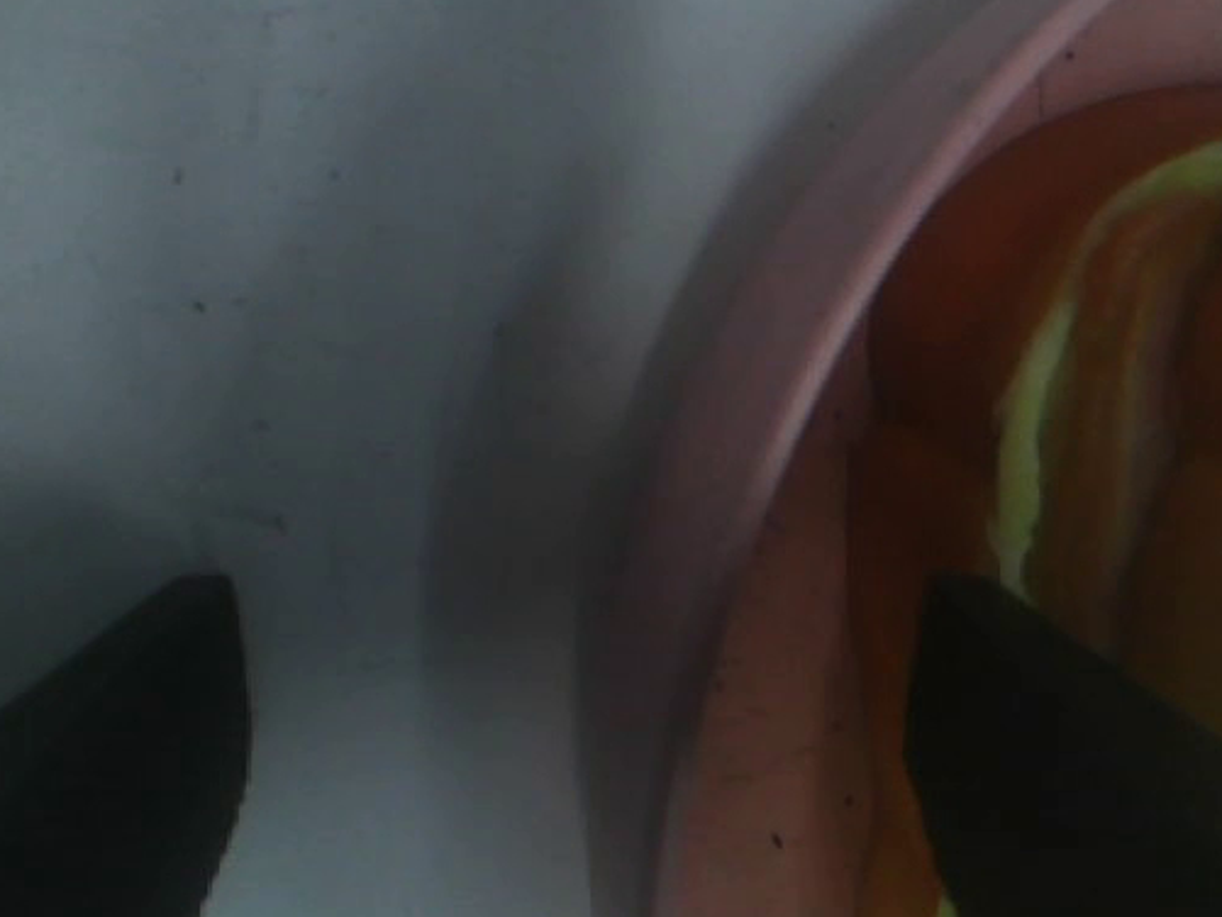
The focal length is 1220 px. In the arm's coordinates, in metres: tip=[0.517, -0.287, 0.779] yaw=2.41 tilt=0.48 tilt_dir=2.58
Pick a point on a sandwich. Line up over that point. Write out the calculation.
Sandwich: pixel (1157, 425)
Where the gripper would land: (486, 583)
Error right in the image: about 0.058 m
Error up in the image: about 0.022 m
Image right, in the arm's axes = (cos(yaw), sin(yaw)) = (cos(2.41), sin(2.41)) = (-0.744, 0.668)
Image up, in the arm's axes = (-sin(yaw), cos(yaw)) = (-0.668, -0.744)
Move = error right * image right + error up * image up = 0.058 * (-0.744, 0.668) + 0.022 * (-0.668, -0.744) = (-0.058, 0.022) m
New position = tip + move = (0.517, -0.287) + (-0.058, 0.022) = (0.459, -0.265) m
Length of the move = sqrt((-0.058)^2 + 0.022^2) = 0.062 m
Lined up before moving (within 0.02 m)? 0.062 >= 0.02, so no
